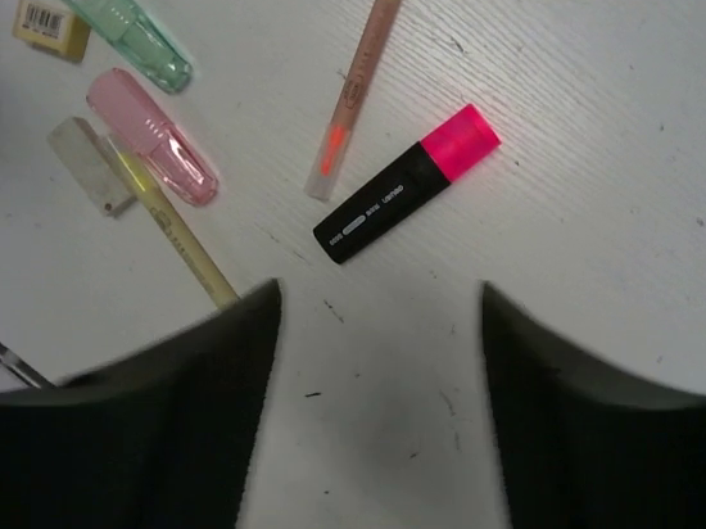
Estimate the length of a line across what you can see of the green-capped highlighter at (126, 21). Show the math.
Physical size ≈ 2.4 cm
Edge pixels: (108, 41), (140, 8)
Size in pixels = √((140 - 108)² + (41 - 8)²) = 46 px
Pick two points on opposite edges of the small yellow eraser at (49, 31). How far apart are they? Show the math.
Physical size ≈ 2.2 cm
Edge pixels: (44, 48), (57, 9)
Size in pixels = √((57 - 44)² + (48 - 9)²) = 41 px
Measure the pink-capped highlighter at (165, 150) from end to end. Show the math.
Physical size ≈ 8.7 cm
Edge pixels: (98, 77), (210, 199)
Size in pixels = √((210 - 98)² + (199 - 77)²) = 166 px
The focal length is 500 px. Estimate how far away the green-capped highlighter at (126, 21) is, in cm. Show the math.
Distance = focal length · physical size / size in pixels = 500 · 2.4 / 46 = 26.1 cm
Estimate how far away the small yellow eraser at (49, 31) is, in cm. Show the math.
Distance = focal length · physical size / size in pixels = 500 · 2.2 / 41 = 26.8 cm
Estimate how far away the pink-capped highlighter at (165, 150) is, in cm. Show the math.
Distance = focal length · physical size / size in pixels = 500 · 8.7 / 166 = 26.2 cm
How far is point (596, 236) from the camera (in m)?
0.259
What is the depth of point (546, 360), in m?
0.089
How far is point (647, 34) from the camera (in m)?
0.247
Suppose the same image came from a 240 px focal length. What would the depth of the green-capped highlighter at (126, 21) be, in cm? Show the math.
Distance = focal length · physical size / size in pixels = 240 · 2.4 / 46 = 12.5 cm
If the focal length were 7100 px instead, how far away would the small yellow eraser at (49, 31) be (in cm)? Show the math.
Distance = focal length · physical size / size in pixels = 7100 · 2.2 / 41 = 381.0 cm
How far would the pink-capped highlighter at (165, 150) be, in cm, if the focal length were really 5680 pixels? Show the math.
Distance = focal length · physical size / size in pixels = 5680 · 8.7 / 166 = 297.7 cm
